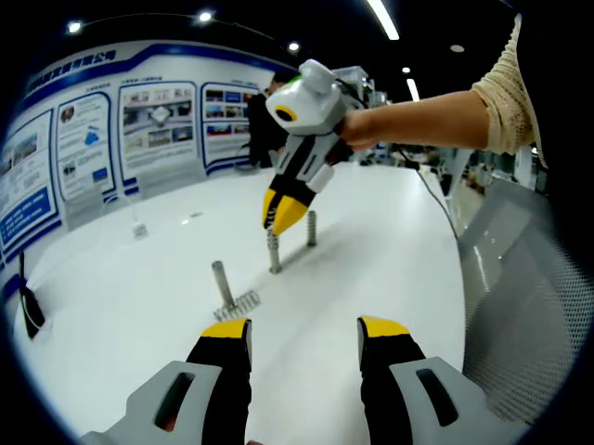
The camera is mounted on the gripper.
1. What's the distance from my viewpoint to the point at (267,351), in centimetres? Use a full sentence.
The depth of the point at (267,351) is 15cm.
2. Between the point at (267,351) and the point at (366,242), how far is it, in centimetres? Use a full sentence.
Between the point at (366,242) and the point at (267,351), the distance is 24cm.
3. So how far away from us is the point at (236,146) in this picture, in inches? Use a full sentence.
The point at (236,146) appears at a camera distance of 92in.
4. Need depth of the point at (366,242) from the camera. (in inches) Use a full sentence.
Relative to the camera, the point at (366,242) sits at a depth of 13in.
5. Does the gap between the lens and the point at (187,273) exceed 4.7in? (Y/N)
Y
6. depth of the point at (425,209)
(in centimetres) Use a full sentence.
The point at (425,209) lies at roughly 49cm from the camera.
